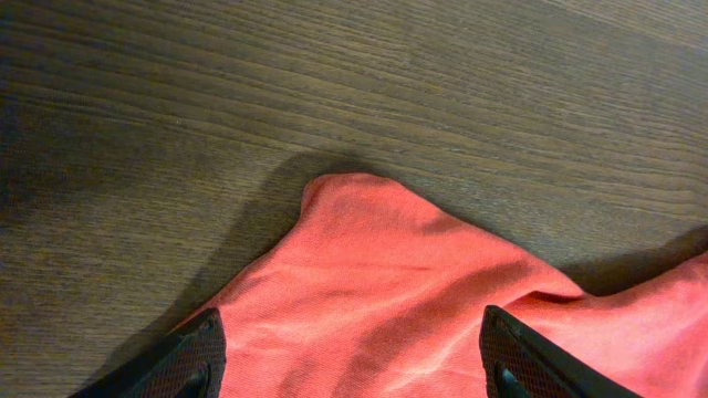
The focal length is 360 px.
- How far forward must the end effector still travel before its fingertips come level with the cloth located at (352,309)?
- approximately 0.055 metres
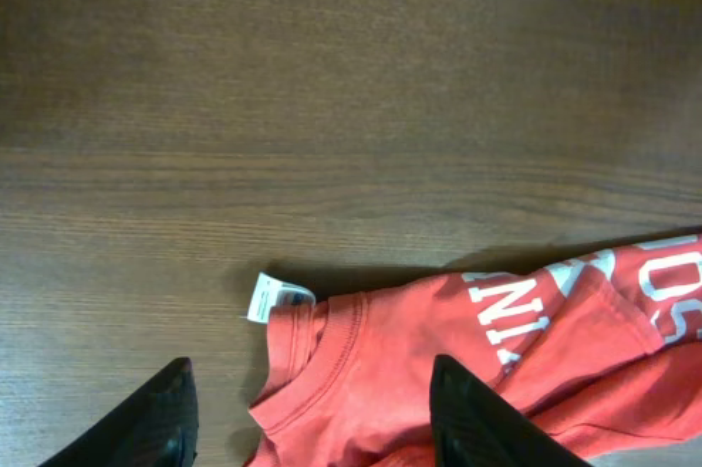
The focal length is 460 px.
- How far forward must the end effector still travel before its fingertips come level with the cloth located at (610,338)?
- approximately 0.156 metres
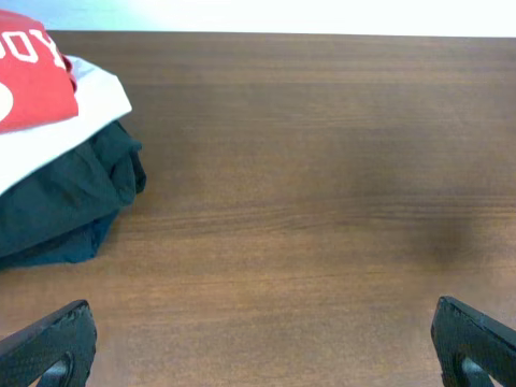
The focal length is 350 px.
- How far forward must the end effector still travel before its fingertips come level with the cloth located at (3,156)?
- approximately 0.197 metres
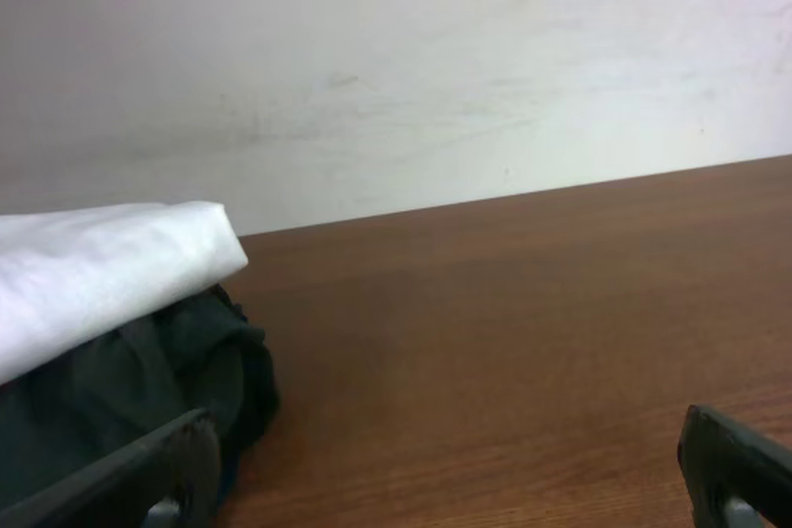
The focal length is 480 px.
- How far forward must the end effector still travel before its fingertips come level with the cloth located at (91,266)?
- approximately 0.124 metres
